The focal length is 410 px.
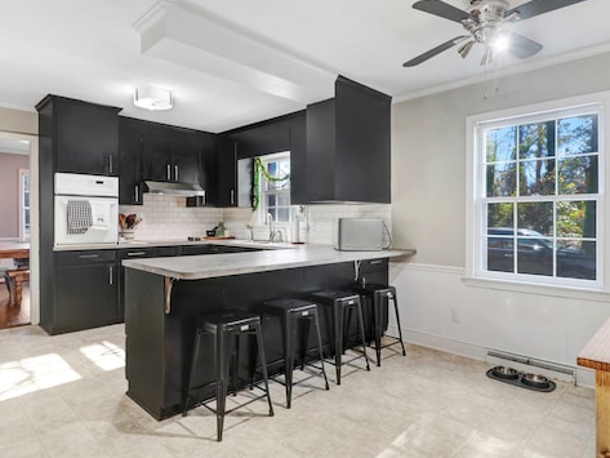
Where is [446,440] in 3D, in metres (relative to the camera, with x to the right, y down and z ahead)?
(0.79, 1.19, 2.30)

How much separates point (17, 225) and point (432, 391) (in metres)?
8.07

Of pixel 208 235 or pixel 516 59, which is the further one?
pixel 208 235

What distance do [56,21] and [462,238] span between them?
3554 mm

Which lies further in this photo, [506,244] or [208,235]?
[208,235]

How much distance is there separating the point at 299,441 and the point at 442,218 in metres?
2.47

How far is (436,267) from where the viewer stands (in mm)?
3930

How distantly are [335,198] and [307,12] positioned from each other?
1778 millimetres

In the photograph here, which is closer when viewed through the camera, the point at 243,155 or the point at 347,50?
the point at 347,50

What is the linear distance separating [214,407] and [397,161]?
2.89 m

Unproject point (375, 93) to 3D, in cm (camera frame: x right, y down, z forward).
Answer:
(70, -135, 407)

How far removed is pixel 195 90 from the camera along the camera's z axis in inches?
158

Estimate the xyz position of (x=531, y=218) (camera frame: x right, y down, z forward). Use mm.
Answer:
(1920, -87, 3486)

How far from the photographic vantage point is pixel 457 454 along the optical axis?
2.16 metres

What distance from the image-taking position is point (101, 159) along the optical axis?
4.53m

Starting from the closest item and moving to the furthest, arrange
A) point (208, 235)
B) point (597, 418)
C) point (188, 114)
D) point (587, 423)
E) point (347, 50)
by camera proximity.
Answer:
point (597, 418) < point (587, 423) < point (347, 50) < point (188, 114) < point (208, 235)

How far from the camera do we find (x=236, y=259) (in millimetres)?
2877

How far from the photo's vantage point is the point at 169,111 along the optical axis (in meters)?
4.77

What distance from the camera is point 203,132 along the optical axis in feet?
19.2

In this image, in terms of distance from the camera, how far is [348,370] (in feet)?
10.9

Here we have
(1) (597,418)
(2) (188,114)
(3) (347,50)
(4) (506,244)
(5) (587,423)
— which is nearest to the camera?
(1) (597,418)

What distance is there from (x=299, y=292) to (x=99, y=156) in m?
2.88

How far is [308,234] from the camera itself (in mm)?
5069
